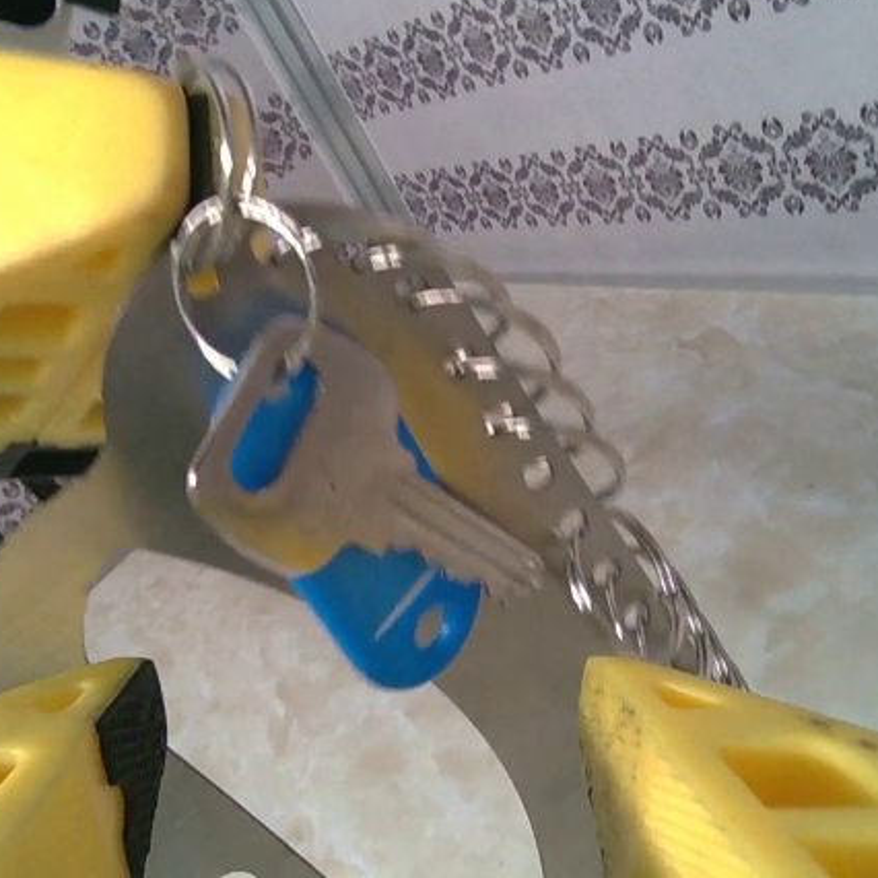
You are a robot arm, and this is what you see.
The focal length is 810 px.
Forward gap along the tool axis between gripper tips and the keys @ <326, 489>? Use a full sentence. Projected onto the approach axis, the distance from the fingertips to the keys @ <326, 489> comes to 8 millimeters.
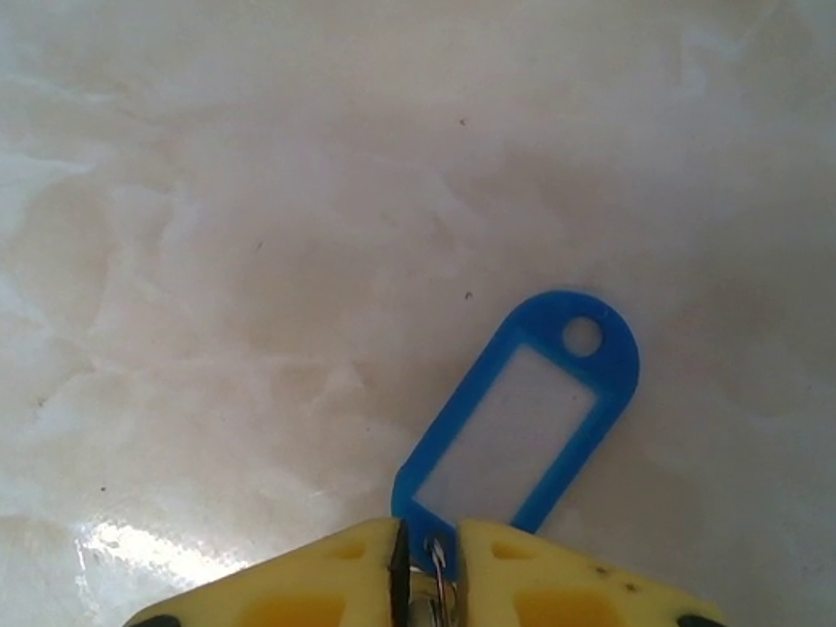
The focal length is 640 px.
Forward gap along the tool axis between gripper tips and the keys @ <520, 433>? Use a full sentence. Projected onto the approach axis, the distance from the fingertips to the keys @ <520, 433> comes to 11 millimeters.
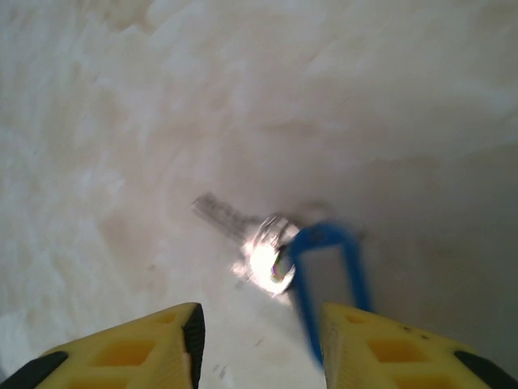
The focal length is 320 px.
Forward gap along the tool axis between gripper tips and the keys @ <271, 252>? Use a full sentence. Projected onto the approach axis, the distance from the fingertips to the keys @ <271, 252> comes to 24 millimeters.
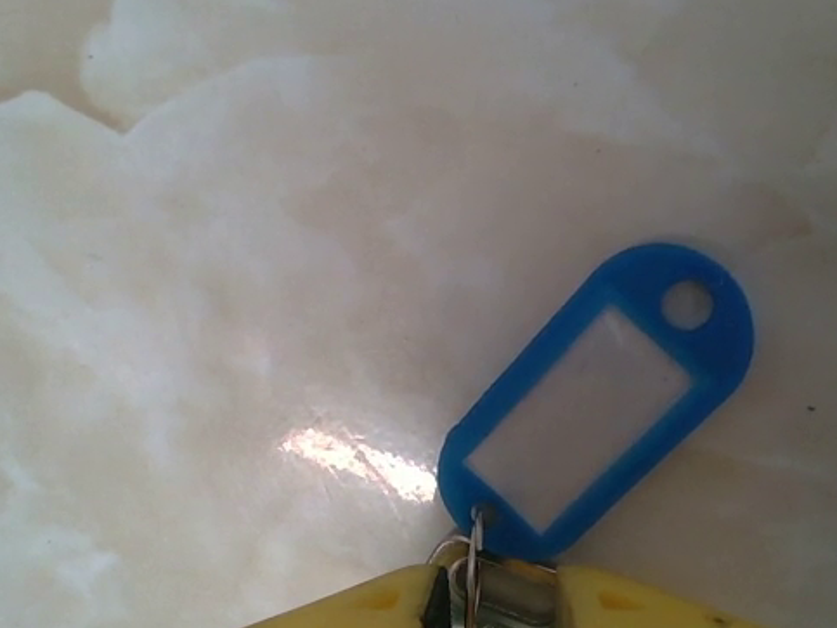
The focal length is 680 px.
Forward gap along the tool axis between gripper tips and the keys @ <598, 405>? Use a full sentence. Projected onto the approach axis, the distance from the fingertips to the keys @ <598, 405> comes to 7 millimeters.
